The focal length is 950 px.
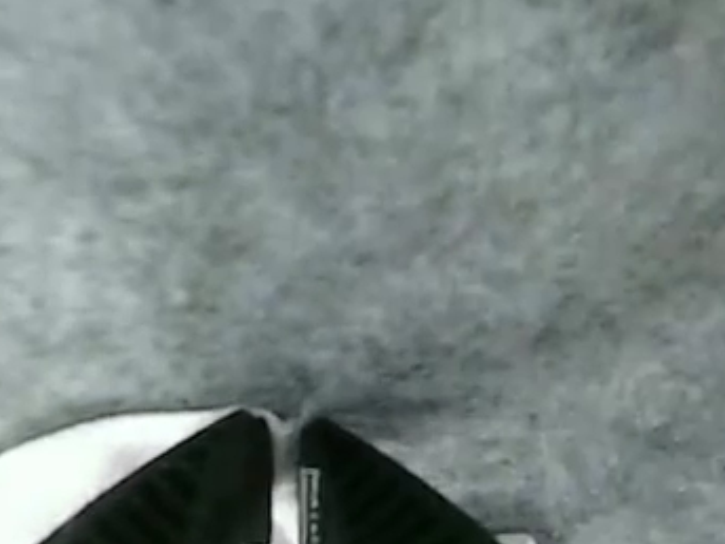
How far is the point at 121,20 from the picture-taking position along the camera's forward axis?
8.9cm

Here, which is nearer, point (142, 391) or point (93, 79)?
point (93, 79)

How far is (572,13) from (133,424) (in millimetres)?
69

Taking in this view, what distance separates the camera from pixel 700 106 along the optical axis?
96mm

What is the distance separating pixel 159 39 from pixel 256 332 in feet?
0.118

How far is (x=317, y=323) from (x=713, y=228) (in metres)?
0.045

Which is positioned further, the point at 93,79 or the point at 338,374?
the point at 338,374

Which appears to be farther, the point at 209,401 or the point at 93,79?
the point at 209,401

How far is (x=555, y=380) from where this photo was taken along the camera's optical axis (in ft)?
0.384

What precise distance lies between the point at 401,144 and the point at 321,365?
0.031 meters

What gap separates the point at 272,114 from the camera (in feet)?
0.312

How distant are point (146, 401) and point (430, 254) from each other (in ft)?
0.133

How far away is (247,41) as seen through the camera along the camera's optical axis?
0.297 feet

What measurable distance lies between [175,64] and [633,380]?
2.59 inches

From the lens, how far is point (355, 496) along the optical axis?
0.110 m

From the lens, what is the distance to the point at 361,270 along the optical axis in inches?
4.17

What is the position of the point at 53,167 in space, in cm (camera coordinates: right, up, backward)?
(-3.2, 1.1, -9.9)

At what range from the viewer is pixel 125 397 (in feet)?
0.381

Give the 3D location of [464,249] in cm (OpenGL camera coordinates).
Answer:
(1.1, 0.2, -10.5)

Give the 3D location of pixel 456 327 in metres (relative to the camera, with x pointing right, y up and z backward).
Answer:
(0.011, -0.007, -0.112)

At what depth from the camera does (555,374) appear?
0.117 meters
